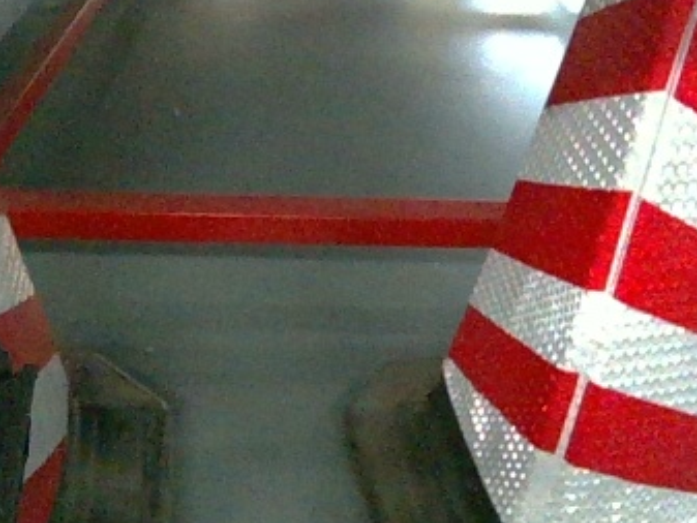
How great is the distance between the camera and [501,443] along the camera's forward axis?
2.114 feet

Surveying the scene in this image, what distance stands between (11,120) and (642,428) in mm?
802

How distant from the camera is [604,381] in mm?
561

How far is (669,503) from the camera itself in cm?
62.8

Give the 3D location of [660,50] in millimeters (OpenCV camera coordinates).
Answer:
(174, -118, 467)

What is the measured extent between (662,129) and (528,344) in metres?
0.190

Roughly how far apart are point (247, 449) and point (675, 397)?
39.4 cm

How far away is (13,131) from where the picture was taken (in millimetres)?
1022

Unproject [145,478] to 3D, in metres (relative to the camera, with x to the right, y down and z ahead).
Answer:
(-0.170, 0.181, 0.709)

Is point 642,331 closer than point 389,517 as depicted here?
Yes

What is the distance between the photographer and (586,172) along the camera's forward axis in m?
0.535

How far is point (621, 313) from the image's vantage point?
0.537 m

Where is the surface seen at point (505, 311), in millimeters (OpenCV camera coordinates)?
(117, 36, 643)

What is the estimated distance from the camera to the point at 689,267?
0.530m

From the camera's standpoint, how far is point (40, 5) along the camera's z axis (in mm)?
1498

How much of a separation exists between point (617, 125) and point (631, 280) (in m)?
0.096

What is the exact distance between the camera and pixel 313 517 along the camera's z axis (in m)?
0.751

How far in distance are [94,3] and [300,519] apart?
0.982m

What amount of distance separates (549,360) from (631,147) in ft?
0.529

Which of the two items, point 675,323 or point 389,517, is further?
point 389,517
